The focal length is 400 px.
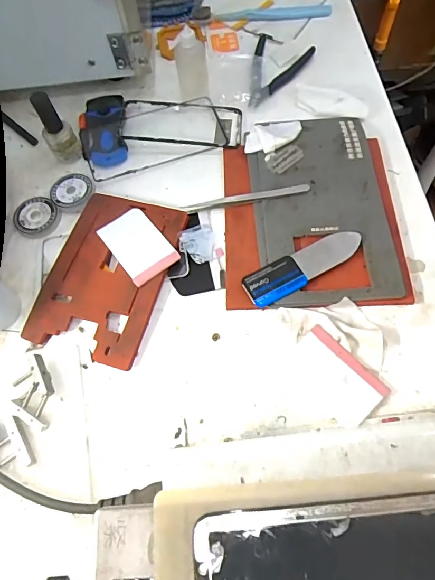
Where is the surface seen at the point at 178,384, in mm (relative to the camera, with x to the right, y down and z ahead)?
(-34, 83, 354)

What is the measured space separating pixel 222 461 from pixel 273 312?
154 millimetres

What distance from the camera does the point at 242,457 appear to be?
0.250 metres

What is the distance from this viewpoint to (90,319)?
1.236ft

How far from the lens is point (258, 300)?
1.214 ft

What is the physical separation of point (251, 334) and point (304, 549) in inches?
8.28

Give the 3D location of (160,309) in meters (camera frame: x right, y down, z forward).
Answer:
(-0.054, 0.018, 0.385)

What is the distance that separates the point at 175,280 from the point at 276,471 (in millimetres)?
205

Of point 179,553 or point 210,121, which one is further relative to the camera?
point 210,121

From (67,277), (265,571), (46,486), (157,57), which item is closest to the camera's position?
(265,571)

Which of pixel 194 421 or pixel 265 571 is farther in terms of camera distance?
pixel 194 421

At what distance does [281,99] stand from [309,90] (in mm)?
34

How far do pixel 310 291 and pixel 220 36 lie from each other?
0.384 meters

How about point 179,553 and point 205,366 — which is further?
point 205,366

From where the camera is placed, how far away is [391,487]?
0.581ft

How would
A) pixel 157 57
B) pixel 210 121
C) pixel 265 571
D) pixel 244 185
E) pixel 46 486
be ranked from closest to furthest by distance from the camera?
pixel 265 571
pixel 46 486
pixel 244 185
pixel 210 121
pixel 157 57

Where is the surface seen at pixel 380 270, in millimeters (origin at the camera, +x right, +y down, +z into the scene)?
(151, -18, 375)

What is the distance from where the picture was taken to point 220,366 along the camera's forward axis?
1.175 ft

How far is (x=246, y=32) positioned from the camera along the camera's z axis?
0.535 m

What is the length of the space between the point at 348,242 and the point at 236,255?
0.107m

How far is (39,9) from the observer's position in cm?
41.2

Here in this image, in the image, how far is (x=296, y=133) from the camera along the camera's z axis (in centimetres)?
44.0

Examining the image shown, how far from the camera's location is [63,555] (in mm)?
295
